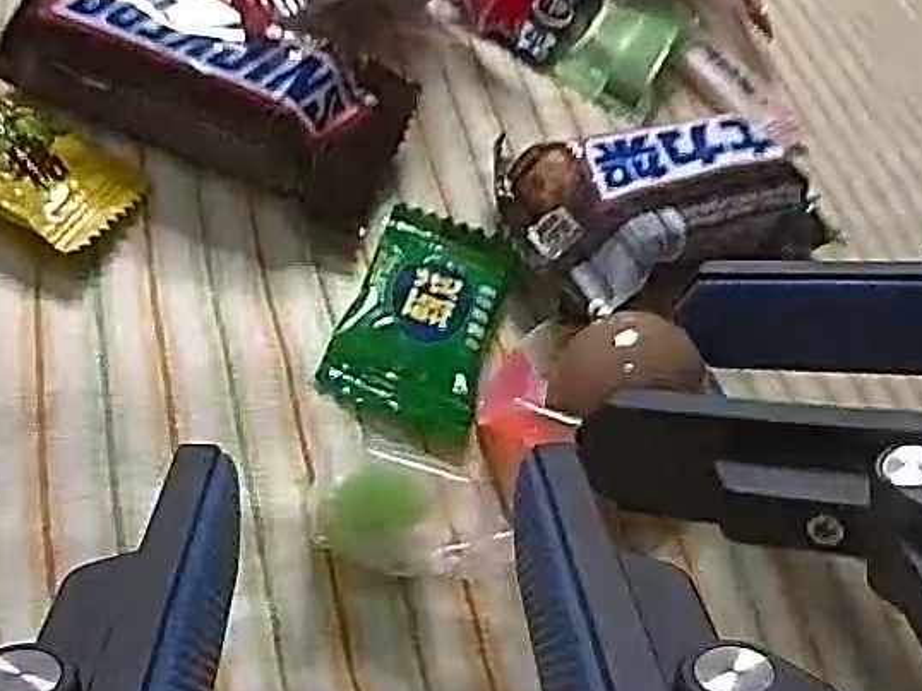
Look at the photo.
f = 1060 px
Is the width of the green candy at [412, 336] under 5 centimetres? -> yes
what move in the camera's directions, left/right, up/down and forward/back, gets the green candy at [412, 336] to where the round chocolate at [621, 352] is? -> right: 3.4 centimetres / down: 0.3 centimetres / back: 0.1 centimetres
